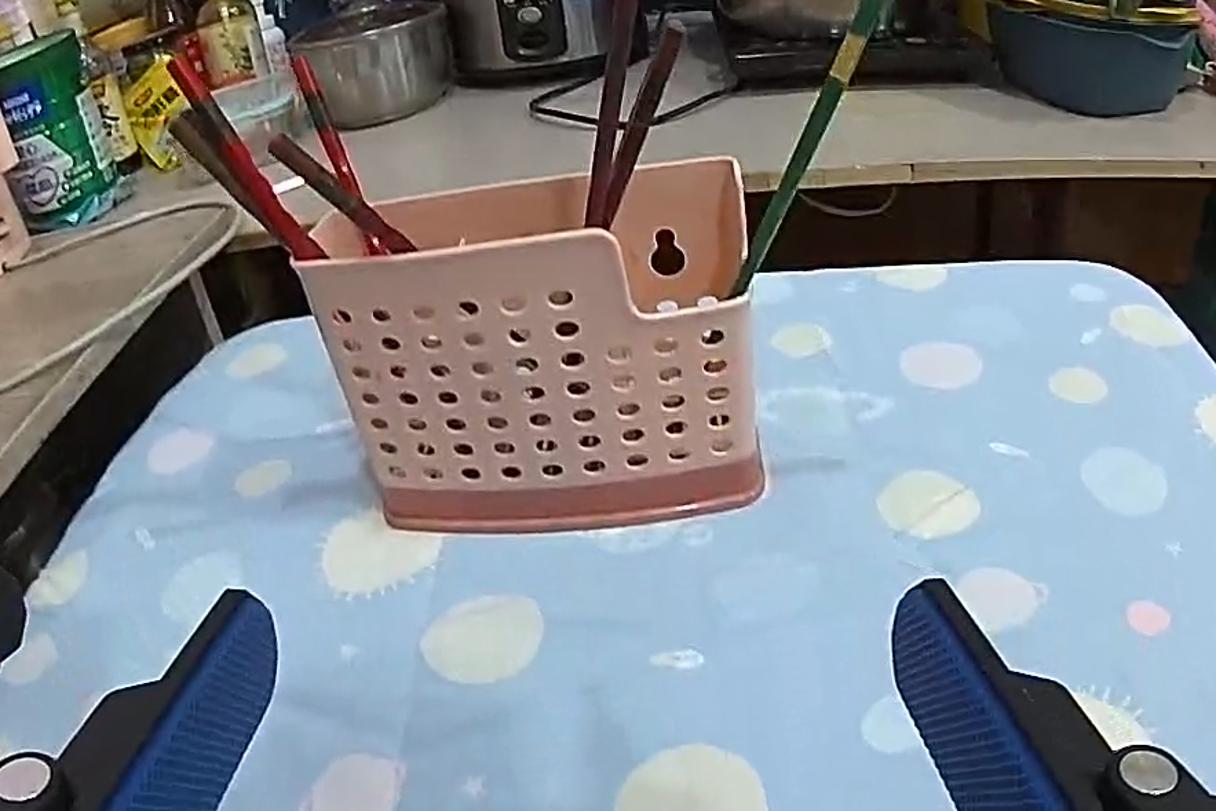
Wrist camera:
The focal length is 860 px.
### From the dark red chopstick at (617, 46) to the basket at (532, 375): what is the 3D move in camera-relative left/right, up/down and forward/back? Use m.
0.033 meters left, then 0.112 meters down, then 0.074 meters forward.

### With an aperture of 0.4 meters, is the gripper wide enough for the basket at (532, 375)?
Yes.

